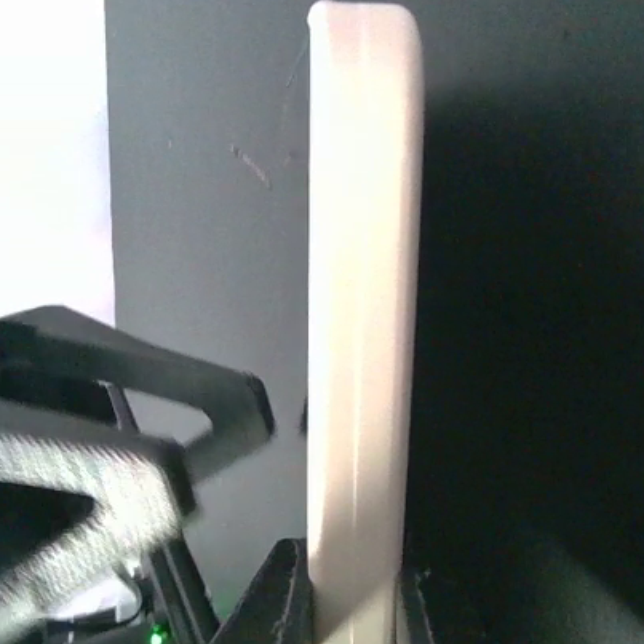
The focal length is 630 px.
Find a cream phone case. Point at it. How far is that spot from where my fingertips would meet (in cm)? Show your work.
Where the fingertips would meet: at (353, 569), depth ≈ 9.6 cm
Cream phone case: at (365, 45), depth ≈ 6.3 cm
Forward = object depth - fingertip depth = 6.3 - 9.6 = -3.3 cm
Right of the fingertips ≈ 0.0 cm
Down from the fingertips ≈ -6.4 cm
Straight-line distance = sqrt(forward^2 + right^2 + down^2) = sqrt((-3.3)^2 + 0.0^2 + (-6.4)^2) = 7.2 cm
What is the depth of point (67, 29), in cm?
49.9
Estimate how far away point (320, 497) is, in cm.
7.4
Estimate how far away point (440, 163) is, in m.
0.118
